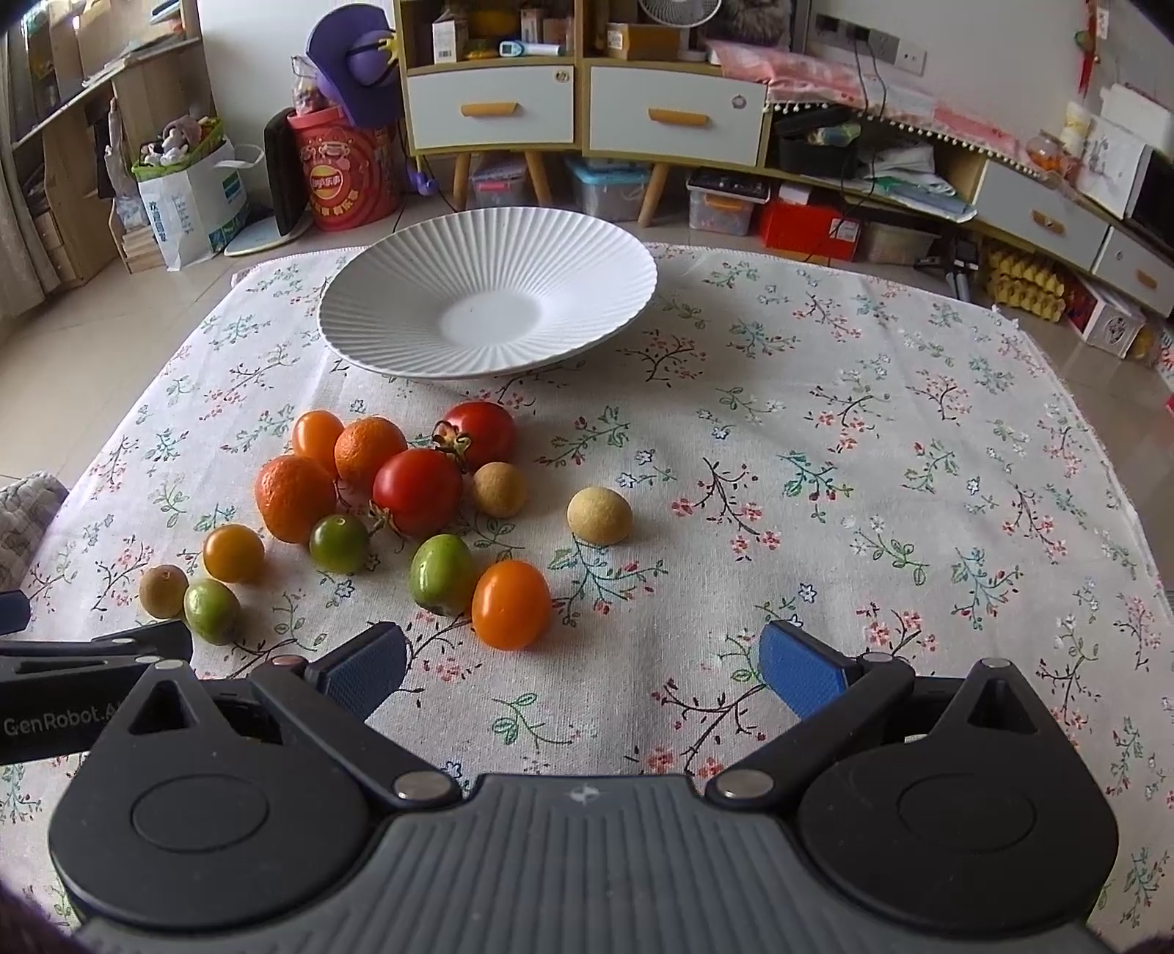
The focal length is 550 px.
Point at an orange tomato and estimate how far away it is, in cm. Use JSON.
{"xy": [511, 597], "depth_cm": 19.7}
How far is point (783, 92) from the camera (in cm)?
80.7
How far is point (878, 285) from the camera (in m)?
0.392
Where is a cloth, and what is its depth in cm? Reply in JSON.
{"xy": [858, 459], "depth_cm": 27.3}
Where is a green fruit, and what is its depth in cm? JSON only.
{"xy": [446, 574], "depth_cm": 20.5}
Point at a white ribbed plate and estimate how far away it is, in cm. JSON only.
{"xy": [475, 293], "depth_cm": 35.4}
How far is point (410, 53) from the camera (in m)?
0.827
